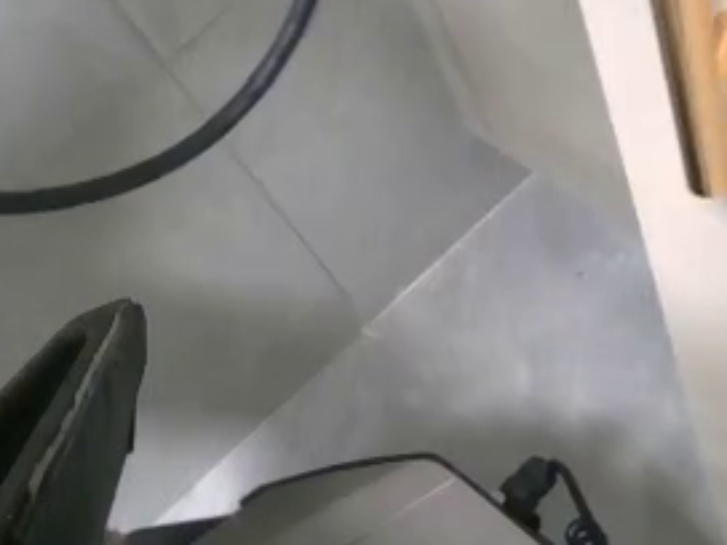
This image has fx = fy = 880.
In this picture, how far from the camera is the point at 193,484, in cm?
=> 112.3 cm
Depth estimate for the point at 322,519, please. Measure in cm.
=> 73.8 cm
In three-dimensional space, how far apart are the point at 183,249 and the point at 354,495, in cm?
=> 34.4 cm
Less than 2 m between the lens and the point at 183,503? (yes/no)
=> yes
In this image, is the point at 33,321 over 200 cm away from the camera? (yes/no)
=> no
